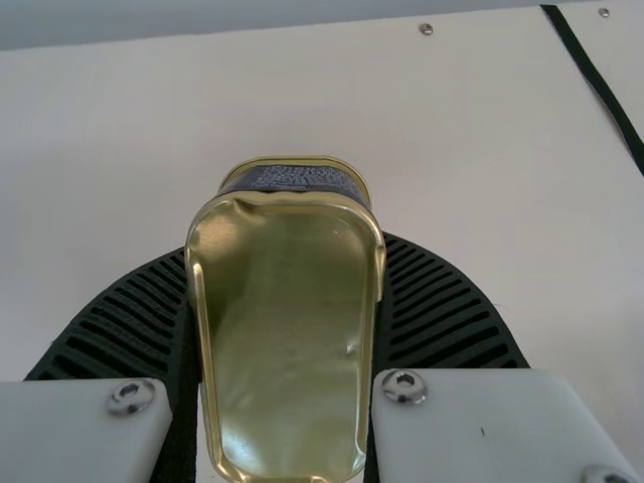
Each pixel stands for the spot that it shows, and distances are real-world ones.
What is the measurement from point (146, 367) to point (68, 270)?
21.4cm

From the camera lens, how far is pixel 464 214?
0.337m

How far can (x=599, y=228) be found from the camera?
0.367 m

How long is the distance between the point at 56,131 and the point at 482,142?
1.158ft

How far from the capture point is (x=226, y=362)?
105 mm

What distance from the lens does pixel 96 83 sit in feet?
0.978

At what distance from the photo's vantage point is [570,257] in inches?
13.73

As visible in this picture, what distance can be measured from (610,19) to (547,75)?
0.155 metres

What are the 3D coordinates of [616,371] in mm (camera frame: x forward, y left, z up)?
(322, -244, -113)

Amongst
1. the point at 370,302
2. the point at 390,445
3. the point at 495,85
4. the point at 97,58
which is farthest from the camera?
the point at 495,85

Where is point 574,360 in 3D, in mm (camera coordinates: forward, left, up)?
(316, -205, -102)

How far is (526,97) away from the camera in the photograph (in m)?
0.401

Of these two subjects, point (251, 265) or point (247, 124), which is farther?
point (247, 124)

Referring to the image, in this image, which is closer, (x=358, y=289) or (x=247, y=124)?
(x=358, y=289)

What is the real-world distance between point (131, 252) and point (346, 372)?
210mm

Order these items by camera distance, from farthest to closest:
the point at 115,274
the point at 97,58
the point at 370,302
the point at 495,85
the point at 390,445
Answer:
the point at 495,85 > the point at 97,58 > the point at 115,274 > the point at 370,302 > the point at 390,445

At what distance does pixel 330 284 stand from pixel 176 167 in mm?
231

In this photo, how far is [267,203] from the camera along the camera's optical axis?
0.304 feet

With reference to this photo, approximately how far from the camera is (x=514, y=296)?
1.060 feet

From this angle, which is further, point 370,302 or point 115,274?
point 115,274

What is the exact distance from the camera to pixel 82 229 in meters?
0.262

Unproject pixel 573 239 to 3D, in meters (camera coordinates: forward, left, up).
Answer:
(0.356, -0.229, -0.004)

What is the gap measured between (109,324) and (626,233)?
1.455 ft
